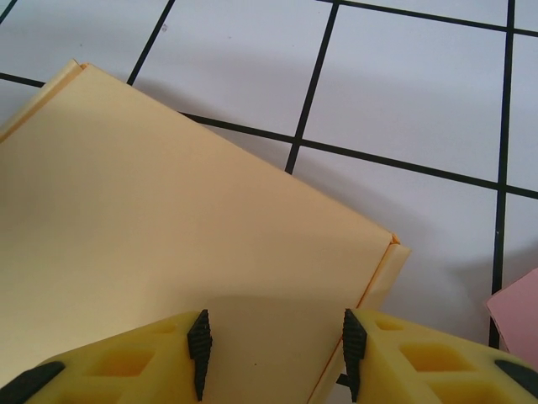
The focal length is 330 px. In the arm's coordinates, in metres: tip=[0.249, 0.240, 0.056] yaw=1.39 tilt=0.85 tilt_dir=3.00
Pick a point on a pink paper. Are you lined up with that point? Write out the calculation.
Pink paper: pixel (513, 306)
Going straight down, the gripper lands at: (276, 328)
Gap right in the image ≈ 0.084 m
Gap up in the image ≈ 0.006 m
Image right, in the arm's axes = (cos(yaw), sin(yaw)) = (cos(1.39), sin(1.39)) = (0.180, 0.984)
Image up, in the arm's axes = (-sin(yaw), cos(yaw)) = (-0.984, 0.180)
Move = gap right × image right + gap up × image up = 0.084 × (0.180, 0.984) + 0.006 × (-0.984, 0.180) = (0.009, 0.084) m
Target = tip + move = (0.249, 0.240) + (0.009, 0.084) = (0.258, 0.324) m
Length of the move = √(0.009² + 0.084²) = 0.084 m
Lined up (within 0.02 m)? 0.084 ≥ 0.02, so no
